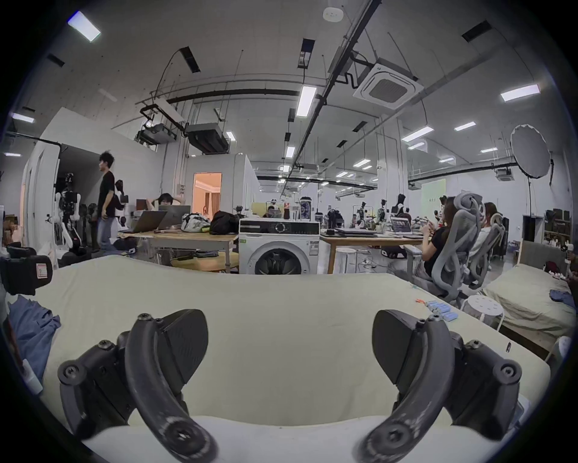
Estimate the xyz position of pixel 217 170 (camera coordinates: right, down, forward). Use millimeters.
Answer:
(-2607, -2226, 5630)

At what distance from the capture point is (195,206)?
585.1 centimetres

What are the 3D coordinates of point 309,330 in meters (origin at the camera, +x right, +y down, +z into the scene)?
(0.059, 0.277, 0.429)

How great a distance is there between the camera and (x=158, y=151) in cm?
448.5

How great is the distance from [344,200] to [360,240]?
7150 millimetres

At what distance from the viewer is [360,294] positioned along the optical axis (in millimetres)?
662

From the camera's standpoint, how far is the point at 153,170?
4312mm

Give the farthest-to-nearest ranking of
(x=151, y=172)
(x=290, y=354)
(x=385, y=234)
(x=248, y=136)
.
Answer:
(x=248, y=136) → (x=151, y=172) → (x=385, y=234) → (x=290, y=354)

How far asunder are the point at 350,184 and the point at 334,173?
1.142 meters

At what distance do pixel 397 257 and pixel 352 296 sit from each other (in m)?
3.661

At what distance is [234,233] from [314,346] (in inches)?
39.73

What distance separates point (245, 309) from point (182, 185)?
640.3cm

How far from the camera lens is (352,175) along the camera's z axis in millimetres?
7824

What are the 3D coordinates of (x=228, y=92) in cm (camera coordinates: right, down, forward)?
(-138.3, -315.7, 288.8)

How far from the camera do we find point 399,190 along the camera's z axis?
18.164 feet

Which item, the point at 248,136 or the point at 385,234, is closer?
the point at 385,234

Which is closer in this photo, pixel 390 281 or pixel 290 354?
pixel 290 354

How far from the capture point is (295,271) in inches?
50.79

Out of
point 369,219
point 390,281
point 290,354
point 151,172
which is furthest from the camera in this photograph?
point 369,219

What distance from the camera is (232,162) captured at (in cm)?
570.9

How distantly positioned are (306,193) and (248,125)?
4.219 m

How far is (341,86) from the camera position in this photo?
13.118ft
